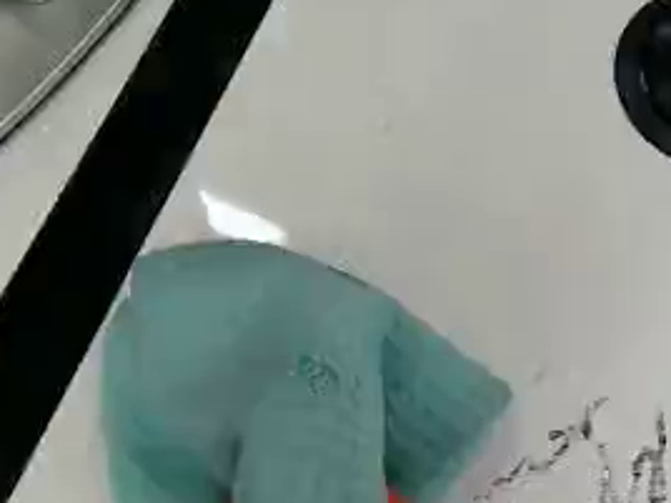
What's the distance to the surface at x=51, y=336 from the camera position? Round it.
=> About 27 cm
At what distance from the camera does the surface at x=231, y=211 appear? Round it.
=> About 24 cm
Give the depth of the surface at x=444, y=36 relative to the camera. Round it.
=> About 28 cm
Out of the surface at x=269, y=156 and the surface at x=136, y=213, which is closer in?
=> The surface at x=269, y=156
